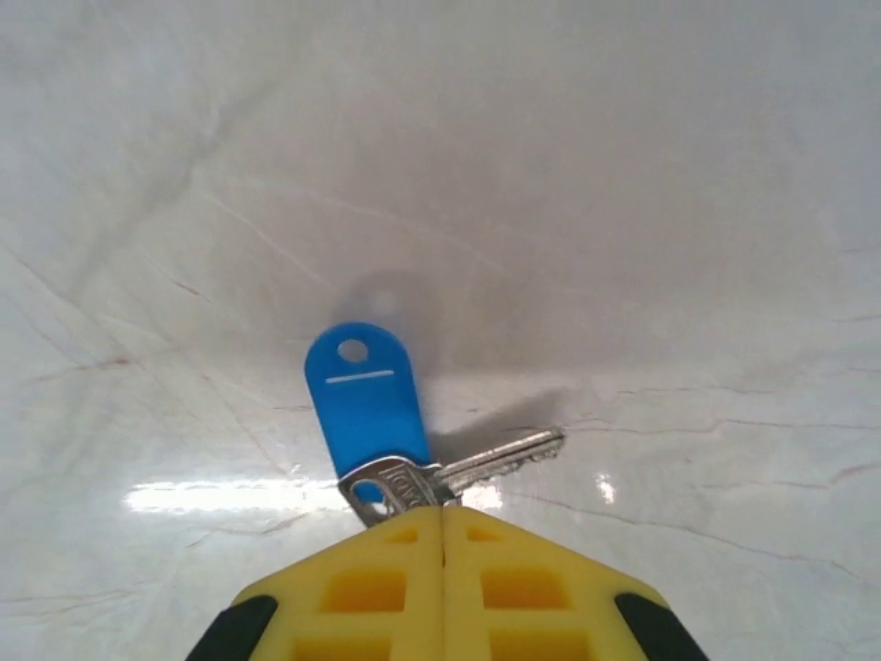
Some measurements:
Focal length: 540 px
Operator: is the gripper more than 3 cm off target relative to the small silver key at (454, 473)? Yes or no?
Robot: No.
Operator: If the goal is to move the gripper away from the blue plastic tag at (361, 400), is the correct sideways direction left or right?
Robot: right
